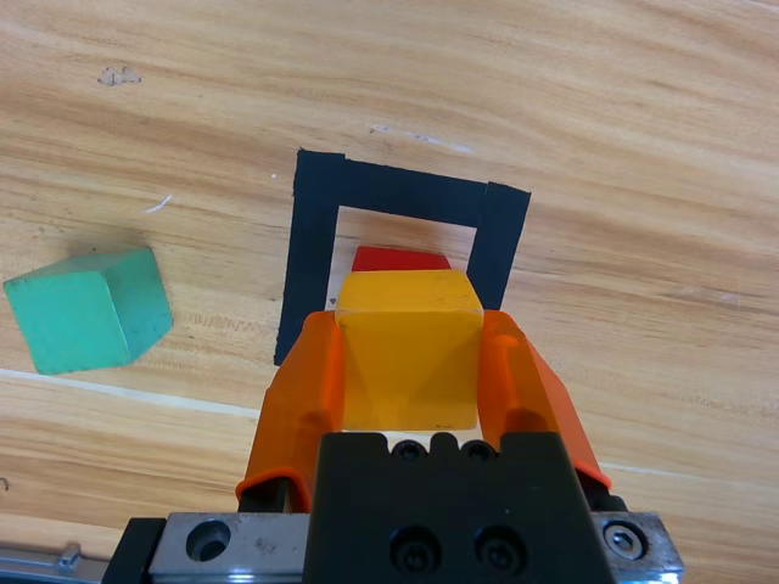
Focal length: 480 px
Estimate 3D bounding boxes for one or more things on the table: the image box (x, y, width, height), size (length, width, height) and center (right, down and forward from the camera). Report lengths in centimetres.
- green cube: [5, 249, 168, 126]; [4.2, 4.2, 4.1]; [-12.3, 0.5, 20.3] cm

